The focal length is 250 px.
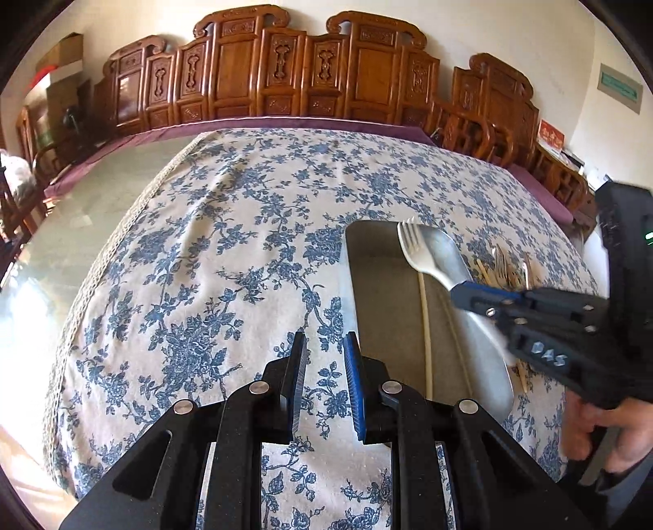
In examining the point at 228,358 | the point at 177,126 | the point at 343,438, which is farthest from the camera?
the point at 177,126

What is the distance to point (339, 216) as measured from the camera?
1.108ft

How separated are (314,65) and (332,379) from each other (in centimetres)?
133.6

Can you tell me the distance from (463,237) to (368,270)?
0.612ft

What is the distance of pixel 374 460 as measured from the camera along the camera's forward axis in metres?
0.15

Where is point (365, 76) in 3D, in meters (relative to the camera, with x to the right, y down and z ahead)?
(0.195, -1.005, 0.946)

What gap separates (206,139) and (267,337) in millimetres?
550

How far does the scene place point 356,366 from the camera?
93mm

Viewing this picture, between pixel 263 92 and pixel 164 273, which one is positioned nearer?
pixel 164 273

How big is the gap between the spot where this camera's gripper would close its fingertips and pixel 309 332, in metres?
0.09

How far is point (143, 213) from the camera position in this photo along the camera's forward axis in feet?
1.02

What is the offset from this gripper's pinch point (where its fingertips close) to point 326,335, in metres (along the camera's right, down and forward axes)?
(0.000, 0.017, 0.092)

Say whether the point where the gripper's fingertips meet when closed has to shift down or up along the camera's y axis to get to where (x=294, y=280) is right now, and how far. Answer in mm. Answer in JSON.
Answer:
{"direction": "up", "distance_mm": 32}

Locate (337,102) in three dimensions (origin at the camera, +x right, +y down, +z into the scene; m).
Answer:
(0.058, -0.877, 1.033)

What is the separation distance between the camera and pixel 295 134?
54.7cm

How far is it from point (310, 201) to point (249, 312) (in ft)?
0.65

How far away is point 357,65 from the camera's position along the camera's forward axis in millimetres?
910

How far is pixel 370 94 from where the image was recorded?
1.01 metres

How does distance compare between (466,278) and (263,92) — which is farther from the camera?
(263,92)

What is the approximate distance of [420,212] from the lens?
0.37 metres

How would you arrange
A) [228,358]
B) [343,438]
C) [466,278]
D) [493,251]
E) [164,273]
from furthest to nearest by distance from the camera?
[493,251], [164,273], [466,278], [228,358], [343,438]

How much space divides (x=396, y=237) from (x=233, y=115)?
4.064 feet

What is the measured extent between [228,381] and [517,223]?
1.877ft

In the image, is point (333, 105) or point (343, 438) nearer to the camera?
point (343, 438)

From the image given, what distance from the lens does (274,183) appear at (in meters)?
0.38

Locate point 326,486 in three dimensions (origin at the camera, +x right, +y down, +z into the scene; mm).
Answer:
(0, 154, 137)

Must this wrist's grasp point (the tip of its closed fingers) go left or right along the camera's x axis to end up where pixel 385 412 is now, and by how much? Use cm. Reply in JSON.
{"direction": "right", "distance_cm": 1.9}
